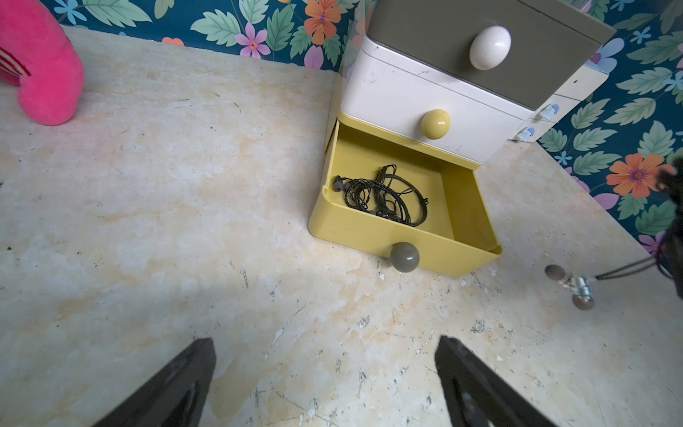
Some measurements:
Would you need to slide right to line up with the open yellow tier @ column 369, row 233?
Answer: yes
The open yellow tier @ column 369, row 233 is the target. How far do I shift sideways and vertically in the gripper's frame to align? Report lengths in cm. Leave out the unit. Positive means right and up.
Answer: (3.9, -3.6)
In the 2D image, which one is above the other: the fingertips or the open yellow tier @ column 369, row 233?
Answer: the open yellow tier @ column 369, row 233
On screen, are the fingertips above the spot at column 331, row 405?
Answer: yes
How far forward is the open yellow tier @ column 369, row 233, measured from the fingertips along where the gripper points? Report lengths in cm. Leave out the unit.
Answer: 14.5
